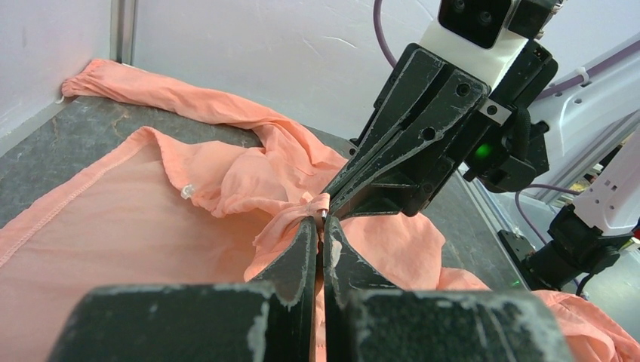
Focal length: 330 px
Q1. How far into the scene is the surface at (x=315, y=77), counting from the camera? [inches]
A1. Its depth is about 24.7 inches.

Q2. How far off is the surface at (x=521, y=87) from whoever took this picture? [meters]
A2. Roughly 0.229 meters.

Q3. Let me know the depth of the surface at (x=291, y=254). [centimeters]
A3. Looks like 9.7 centimeters.

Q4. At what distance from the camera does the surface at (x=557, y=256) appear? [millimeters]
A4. That's 512 millimeters.

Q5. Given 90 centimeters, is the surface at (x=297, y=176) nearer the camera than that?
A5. Yep.

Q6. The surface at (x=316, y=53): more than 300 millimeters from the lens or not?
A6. Yep.

